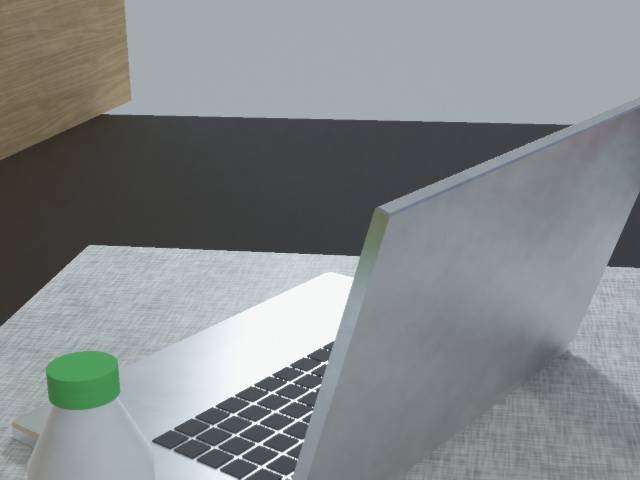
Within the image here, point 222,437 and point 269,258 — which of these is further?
point 269,258

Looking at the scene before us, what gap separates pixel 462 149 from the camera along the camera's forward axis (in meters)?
4.501

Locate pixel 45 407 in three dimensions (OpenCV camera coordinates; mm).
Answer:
(-180, 110, 725)

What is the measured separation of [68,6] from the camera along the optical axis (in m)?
4.857

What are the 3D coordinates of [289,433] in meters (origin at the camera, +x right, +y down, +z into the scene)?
(-0.019, 0.120, 0.685)

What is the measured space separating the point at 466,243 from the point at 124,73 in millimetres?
5042

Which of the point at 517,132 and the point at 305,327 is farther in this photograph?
the point at 517,132

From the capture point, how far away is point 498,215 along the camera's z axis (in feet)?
1.873

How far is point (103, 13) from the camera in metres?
5.168

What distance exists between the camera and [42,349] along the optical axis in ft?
2.756

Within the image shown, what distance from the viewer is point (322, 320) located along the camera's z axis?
2.805ft

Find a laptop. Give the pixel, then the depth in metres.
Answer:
(408, 326), 0.550 metres

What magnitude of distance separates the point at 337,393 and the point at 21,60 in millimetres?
4273

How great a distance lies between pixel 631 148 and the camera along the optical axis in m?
0.695

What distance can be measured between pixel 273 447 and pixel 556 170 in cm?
23.6

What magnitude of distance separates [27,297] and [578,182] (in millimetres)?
2578

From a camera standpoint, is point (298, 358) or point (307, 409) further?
point (298, 358)

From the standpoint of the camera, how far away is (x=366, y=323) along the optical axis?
0.508m
